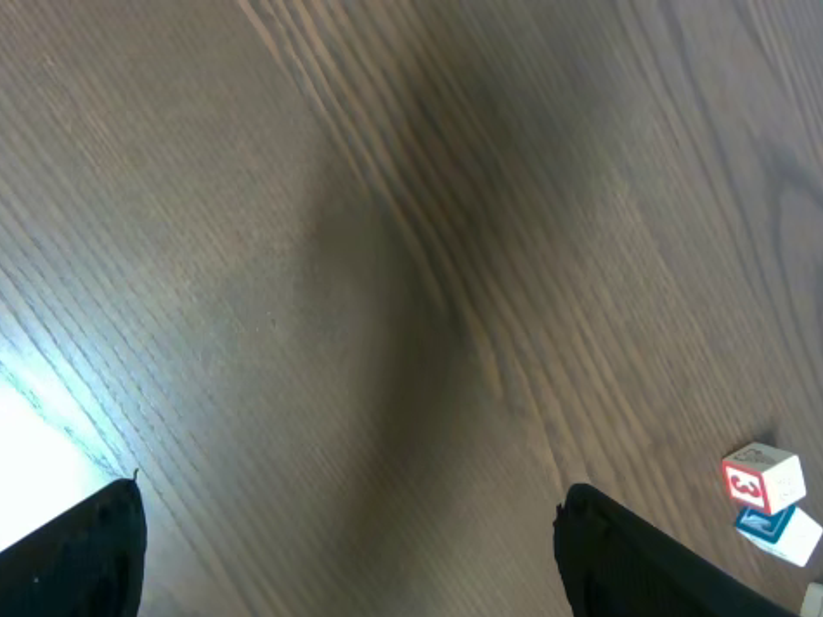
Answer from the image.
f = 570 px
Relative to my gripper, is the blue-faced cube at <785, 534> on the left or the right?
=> Right
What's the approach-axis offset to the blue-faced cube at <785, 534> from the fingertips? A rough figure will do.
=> 0.19 m
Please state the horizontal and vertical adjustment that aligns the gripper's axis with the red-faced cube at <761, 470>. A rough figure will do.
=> Right by 0.26 m, down by 0.17 m
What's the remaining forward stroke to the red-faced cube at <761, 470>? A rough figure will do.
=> 0.20 m
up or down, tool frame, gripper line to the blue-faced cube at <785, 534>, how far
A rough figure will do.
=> Down by 0.21 m
